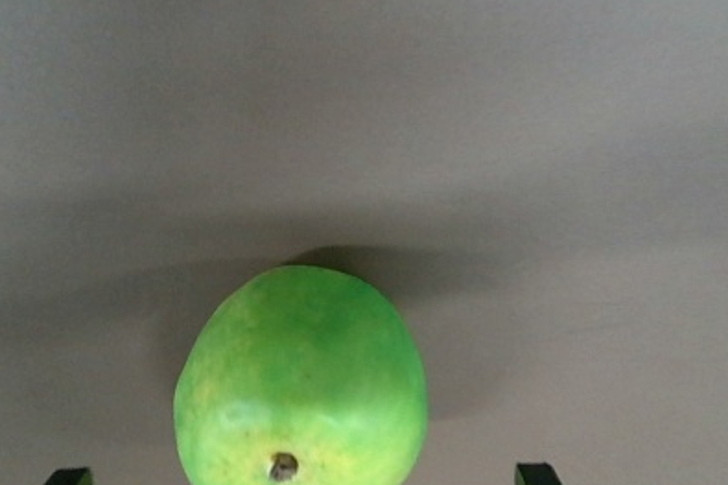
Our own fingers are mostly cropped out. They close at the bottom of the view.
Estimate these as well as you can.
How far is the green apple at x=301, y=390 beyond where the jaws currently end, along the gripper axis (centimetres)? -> 3.7 centimetres from the fingertips.
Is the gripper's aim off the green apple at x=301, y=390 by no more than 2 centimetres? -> Yes.
